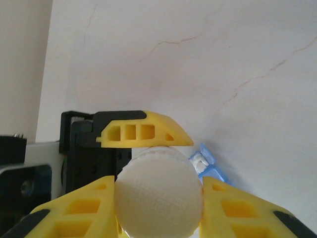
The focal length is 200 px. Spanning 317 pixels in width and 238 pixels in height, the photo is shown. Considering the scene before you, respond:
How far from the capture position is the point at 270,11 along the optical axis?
237 mm

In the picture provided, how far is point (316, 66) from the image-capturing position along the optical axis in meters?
0.212

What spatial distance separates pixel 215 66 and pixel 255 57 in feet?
0.172

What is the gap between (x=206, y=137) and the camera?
28.6 centimetres

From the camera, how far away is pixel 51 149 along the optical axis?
5.83 inches

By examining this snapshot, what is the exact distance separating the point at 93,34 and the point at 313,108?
16.87 inches

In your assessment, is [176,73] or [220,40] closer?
[220,40]

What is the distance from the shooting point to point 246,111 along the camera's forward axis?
25.4 centimetres

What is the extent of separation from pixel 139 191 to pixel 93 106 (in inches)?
15.26

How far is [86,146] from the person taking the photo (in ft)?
0.462

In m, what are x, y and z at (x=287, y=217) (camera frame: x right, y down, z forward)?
(0.040, 0.031, 0.060)

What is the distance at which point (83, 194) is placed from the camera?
74 mm

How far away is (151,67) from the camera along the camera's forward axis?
0.343m

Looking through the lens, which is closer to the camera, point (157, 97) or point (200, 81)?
point (200, 81)

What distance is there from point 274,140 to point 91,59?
0.390 metres

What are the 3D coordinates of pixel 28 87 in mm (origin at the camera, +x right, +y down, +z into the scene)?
(-411, -100, 614)
